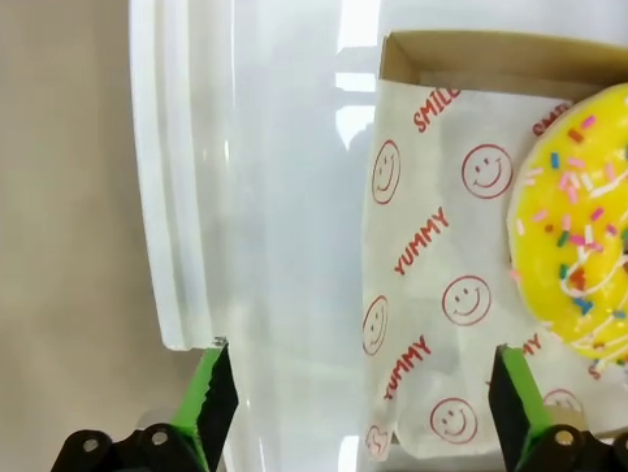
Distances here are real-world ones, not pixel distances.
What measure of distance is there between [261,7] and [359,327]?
11.6cm

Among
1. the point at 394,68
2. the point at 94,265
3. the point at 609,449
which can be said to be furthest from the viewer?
the point at 94,265

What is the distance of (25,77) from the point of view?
6.58 inches

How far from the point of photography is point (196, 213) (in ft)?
0.491

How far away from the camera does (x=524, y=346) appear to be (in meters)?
0.160

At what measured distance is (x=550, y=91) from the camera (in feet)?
0.425

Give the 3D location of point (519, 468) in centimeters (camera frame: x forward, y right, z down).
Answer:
(7.9, 4.0, 4.7)

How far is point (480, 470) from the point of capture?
0.605ft

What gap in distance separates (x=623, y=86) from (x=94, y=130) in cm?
18.5

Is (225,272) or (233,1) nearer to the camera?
(233,1)

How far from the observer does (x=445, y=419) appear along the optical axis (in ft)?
0.510

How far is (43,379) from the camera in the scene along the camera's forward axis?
0.744ft

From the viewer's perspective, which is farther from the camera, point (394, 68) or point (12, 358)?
point (12, 358)

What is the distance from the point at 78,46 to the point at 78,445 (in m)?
0.144

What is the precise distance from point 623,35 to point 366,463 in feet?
0.658

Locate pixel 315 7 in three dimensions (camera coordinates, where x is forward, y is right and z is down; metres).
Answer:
(0.134, 0.000, -0.070)

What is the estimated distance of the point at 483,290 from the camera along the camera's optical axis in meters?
0.157

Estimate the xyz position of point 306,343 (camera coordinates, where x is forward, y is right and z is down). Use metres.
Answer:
(0.178, -0.003, 0.041)

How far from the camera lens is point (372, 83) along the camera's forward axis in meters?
0.140

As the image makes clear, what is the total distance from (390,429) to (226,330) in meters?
0.069

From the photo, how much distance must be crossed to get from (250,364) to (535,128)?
0.449 feet

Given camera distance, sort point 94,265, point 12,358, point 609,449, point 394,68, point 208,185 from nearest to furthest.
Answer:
1. point 609,449
2. point 394,68
3. point 208,185
4. point 94,265
5. point 12,358

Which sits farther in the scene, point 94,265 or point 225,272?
point 94,265
